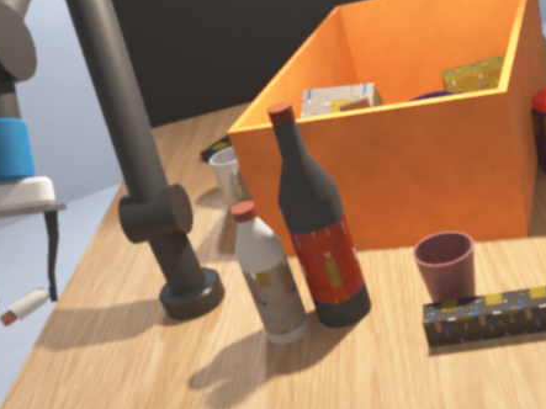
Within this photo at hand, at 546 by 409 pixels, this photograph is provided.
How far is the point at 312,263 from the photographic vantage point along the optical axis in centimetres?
94.0

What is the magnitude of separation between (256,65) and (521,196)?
1.016 metres

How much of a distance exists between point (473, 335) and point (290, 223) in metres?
0.261

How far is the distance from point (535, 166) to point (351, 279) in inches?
16.70

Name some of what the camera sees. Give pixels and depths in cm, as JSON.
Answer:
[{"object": "bottle", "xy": [318, 228], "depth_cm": 91.3}, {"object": "cup", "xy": [449, 275], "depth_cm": 88.2}]

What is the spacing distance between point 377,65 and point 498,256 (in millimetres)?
708

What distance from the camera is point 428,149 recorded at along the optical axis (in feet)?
3.325

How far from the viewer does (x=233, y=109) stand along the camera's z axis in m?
1.927

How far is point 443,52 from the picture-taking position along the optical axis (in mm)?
1546

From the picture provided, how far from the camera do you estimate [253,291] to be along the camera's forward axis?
0.962m

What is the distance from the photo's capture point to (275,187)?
3.713ft

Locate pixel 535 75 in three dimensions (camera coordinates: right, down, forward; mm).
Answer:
(456, -225, 1291)

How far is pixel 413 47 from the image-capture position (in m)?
1.562

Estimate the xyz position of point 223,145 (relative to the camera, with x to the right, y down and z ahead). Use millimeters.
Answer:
(-105, -125, 1645)

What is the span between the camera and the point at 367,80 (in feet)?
5.362
